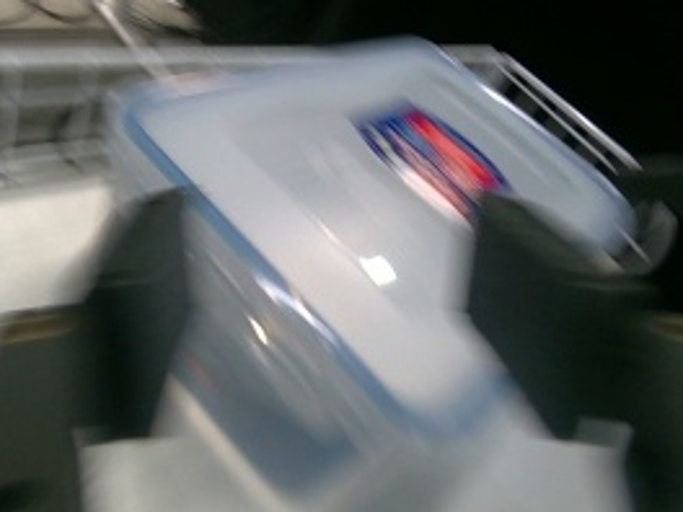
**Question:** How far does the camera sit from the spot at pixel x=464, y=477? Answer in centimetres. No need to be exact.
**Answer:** About 47 centimetres.

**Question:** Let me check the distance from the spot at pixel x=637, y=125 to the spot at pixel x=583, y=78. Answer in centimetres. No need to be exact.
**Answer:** About 13 centimetres, straight-line.

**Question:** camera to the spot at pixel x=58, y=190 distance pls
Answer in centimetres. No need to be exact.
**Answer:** Depth: 21 centimetres.

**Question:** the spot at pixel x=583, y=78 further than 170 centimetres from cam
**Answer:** no

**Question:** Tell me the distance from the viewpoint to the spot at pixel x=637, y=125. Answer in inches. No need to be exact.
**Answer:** It's roughly 42 inches from the lens.

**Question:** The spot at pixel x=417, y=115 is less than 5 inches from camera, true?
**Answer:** no

